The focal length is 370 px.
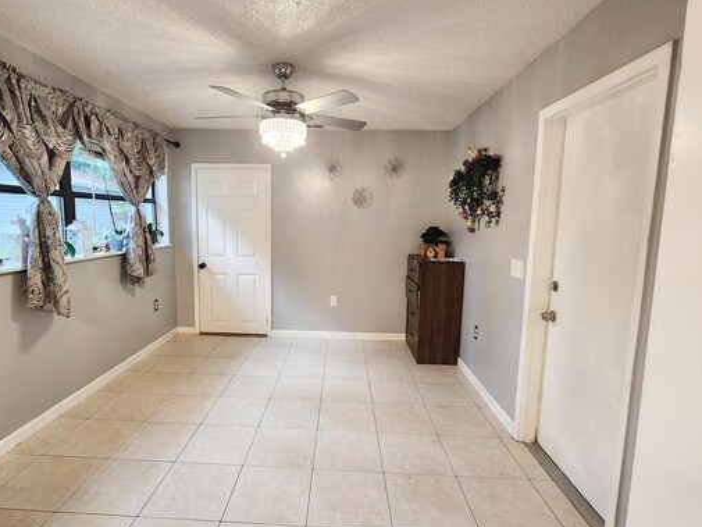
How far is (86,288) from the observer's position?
2614mm

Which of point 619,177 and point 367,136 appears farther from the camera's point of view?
point 367,136

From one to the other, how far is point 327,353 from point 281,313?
805 mm

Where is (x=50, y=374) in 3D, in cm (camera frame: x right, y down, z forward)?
(-202, 75, 228)

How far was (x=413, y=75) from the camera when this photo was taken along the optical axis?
256cm

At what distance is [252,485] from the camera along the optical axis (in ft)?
6.13

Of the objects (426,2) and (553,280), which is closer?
(426,2)

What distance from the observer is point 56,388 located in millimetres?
2340

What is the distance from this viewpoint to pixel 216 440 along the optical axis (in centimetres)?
224

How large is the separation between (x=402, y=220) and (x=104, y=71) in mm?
3029

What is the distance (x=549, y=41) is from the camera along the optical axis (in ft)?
6.93

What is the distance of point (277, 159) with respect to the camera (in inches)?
159

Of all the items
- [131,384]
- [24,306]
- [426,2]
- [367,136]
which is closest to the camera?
[426,2]

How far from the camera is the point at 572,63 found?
199 centimetres

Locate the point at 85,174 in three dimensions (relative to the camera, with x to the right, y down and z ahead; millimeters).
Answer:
(-2180, -730, 2809)

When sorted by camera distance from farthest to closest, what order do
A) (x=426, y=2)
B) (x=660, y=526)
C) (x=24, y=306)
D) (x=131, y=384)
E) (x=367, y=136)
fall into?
(x=367, y=136), (x=131, y=384), (x=24, y=306), (x=426, y=2), (x=660, y=526)

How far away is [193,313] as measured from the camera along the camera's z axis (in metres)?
4.23

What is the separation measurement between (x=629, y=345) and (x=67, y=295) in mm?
2993

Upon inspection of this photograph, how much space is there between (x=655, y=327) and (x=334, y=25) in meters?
1.84

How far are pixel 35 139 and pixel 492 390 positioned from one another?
11.4 ft

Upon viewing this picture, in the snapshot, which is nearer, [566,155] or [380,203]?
[566,155]

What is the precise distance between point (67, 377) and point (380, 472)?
7.36 ft

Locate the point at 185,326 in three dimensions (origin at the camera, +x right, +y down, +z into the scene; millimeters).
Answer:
(-2012, 752, 4248)
